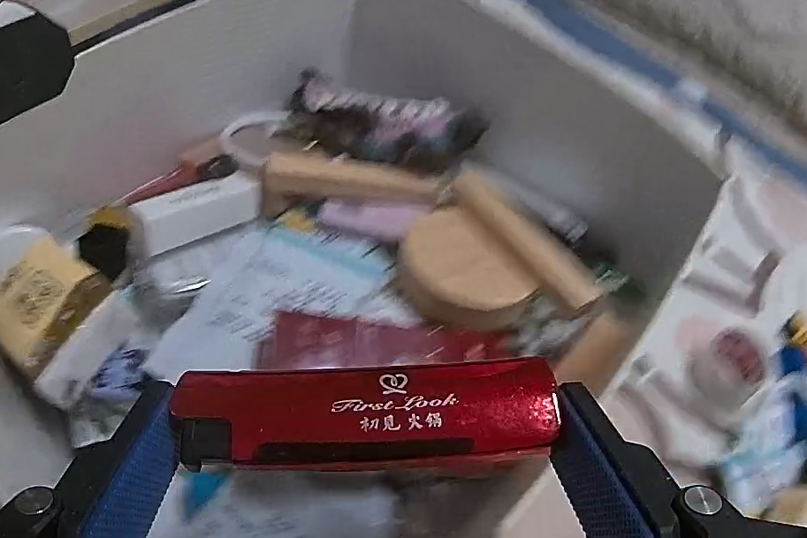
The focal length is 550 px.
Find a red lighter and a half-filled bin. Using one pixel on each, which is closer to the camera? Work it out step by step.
Red lighter: pixel (369, 412), depth ~ 10.2 cm
Half-filled bin: pixel (541, 62), depth ~ 27.5 cm
Compare the depths: 10.2 < 27.5
Closer: red lighter
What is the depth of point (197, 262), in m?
0.24
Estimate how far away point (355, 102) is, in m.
0.32
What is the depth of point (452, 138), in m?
0.30
